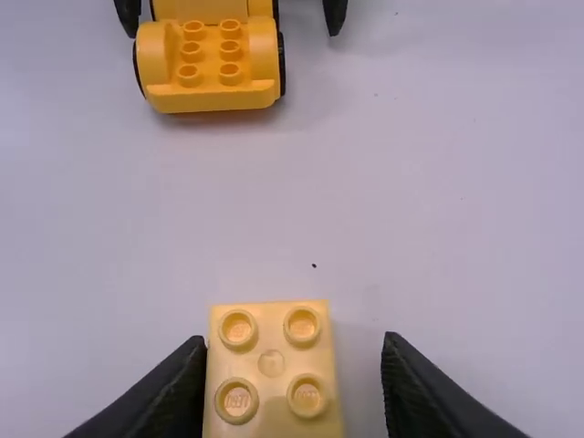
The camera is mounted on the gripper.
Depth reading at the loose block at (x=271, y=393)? Its depth is about 3.3 in.
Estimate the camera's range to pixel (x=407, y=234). About 5.1 in from the camera.
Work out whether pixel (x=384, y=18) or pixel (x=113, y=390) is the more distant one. Probably pixel (x=384, y=18).
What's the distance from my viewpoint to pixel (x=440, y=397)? The depth is 2.4 in.
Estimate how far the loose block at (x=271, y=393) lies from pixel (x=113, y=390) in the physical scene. About 2.0 in, straight-line.
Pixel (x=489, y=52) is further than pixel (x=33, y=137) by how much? Depth difference is 1.4 in.
